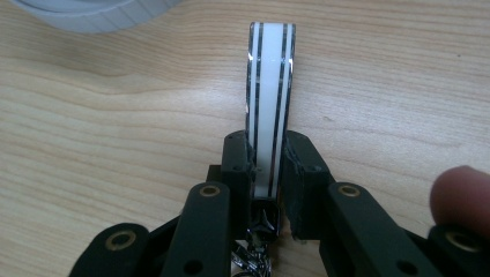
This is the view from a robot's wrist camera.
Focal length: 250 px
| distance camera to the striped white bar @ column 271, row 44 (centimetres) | 8.1 |
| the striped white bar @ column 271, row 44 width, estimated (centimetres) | 1.3 |
